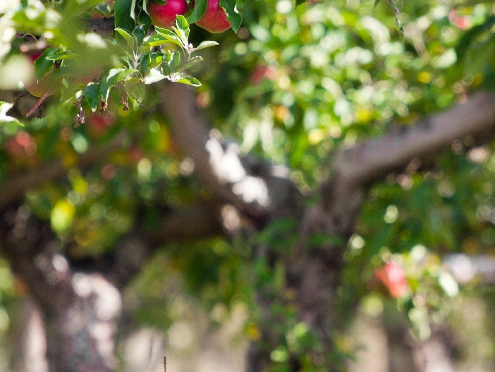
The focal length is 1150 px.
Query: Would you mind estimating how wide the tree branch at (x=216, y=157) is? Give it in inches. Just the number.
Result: 5.5
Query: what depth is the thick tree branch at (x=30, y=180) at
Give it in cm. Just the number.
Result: 360.2
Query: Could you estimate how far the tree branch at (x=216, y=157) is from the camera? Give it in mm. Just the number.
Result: 3262
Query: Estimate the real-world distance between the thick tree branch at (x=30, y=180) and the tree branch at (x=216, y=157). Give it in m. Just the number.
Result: 0.664
